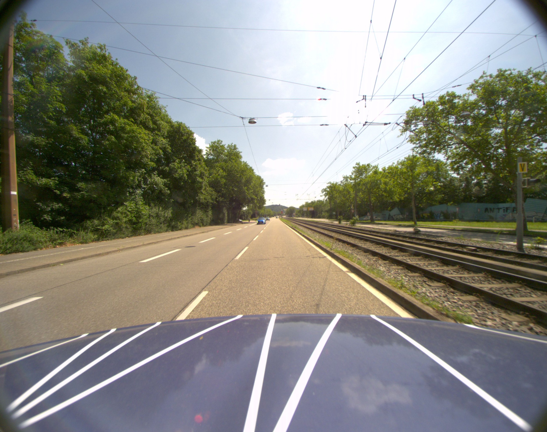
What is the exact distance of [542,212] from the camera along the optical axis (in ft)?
114

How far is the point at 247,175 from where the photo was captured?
136 feet

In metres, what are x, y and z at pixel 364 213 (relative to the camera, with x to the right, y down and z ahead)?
(33.35, -1.88, 71.07)

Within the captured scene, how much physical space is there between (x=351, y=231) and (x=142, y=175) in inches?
757

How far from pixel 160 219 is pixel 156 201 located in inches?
75.2

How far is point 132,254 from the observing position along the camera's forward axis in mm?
10068

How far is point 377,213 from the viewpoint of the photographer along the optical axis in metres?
65.3

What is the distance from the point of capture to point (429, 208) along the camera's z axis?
167ft

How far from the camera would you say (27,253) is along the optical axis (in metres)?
9.23

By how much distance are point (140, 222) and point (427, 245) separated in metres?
20.3

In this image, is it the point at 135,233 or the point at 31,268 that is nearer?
the point at 31,268

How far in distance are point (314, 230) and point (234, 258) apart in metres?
13.0

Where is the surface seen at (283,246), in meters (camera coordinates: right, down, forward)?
(0.47, 1.54, 10.47)

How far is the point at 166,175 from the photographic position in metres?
23.4

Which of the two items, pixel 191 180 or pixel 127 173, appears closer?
pixel 127 173

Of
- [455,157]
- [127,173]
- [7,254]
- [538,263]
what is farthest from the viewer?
[455,157]

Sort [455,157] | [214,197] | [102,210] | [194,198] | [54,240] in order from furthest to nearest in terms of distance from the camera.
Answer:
[214,197]
[194,198]
[455,157]
[102,210]
[54,240]

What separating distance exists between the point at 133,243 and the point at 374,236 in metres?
16.5

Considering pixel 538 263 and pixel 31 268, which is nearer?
pixel 538 263

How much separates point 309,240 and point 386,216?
60936 millimetres

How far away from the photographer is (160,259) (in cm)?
849

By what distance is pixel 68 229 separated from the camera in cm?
1286

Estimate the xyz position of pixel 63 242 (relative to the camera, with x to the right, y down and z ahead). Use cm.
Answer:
(-1199, 138, 1089)
